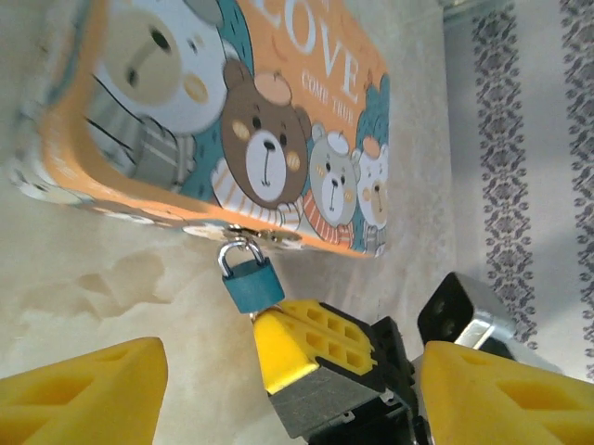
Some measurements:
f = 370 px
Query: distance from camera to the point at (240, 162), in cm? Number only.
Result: 12.6
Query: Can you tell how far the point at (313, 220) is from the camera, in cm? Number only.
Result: 15.9
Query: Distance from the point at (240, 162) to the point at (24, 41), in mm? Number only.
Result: 99
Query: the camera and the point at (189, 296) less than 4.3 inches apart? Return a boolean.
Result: False
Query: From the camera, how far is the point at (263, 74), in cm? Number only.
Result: 13.7
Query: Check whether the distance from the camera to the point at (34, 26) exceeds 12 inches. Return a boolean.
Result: False
